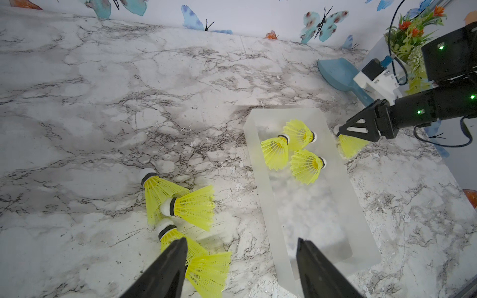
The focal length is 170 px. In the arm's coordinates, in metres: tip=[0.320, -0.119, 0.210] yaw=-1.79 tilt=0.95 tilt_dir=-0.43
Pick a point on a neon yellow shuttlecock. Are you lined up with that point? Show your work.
Neon yellow shuttlecock: pixel (307, 165)
Where the gripper would land if lowered straight down: (206, 242)
Gap right in the image ≈ 0.186 m
Gap up in the image ≈ 0.129 m
Image right, in the arm's axes = (cos(yaw), sin(yaw)) = (cos(-1.79), sin(-1.79)) = (-0.217, -0.976)
Image up, in the arm's axes = (-sin(yaw), cos(yaw)) = (0.976, -0.217)
Move = gap right × image right + gap up × image up = 0.186 × (-0.217, -0.976) + 0.129 × (0.976, -0.217) = (0.086, -0.210) m
New position = tip + move = (0.320, -0.119) + (0.086, -0.210) = (0.406, -0.329) m
Length of the move = √(0.086² + (-0.210)²) = 0.227 m
Lined up (within 0.02 m)? 0.227 ≥ 0.02, so no
